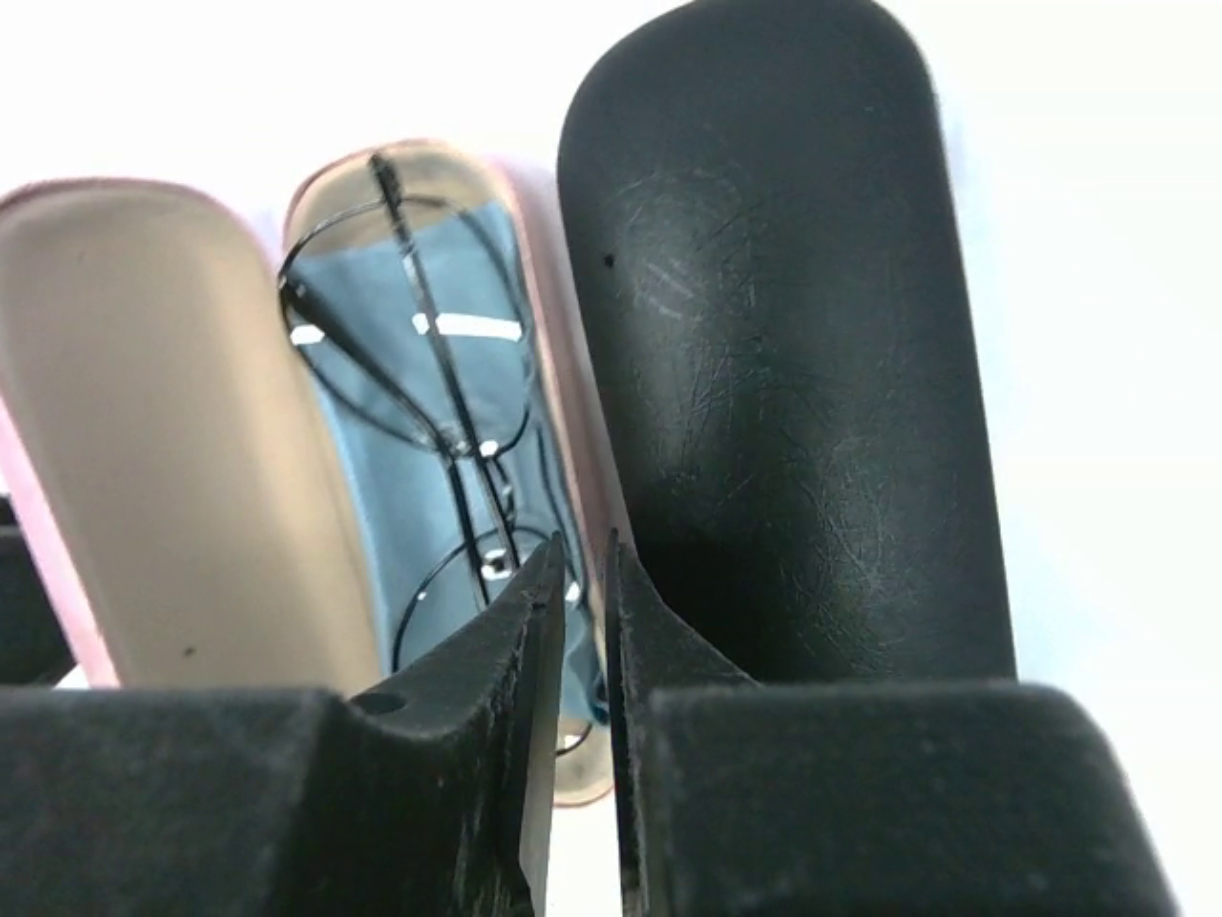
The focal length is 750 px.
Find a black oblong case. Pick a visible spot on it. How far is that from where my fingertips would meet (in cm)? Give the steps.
Where the fingertips would meet: pixel (585, 561), depth ~ 14.9 cm
Black oblong case: pixel (757, 205), depth ~ 11.2 cm
Ahead = object depth - fingertip depth = 11.2 - 14.9 = -3.7 cm
Right of the fingertips ~ 2.7 cm
Down from the fingertips ~ -5.8 cm
Straight-line distance = sqrt(ahead**2 + right**2 + down**2) = sqrt((-3.7)**2 + 2.7**2 + (-5.8)**2) = 7.4 cm
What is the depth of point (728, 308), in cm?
11.6
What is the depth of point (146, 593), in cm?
15.6
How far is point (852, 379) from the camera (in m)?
0.11
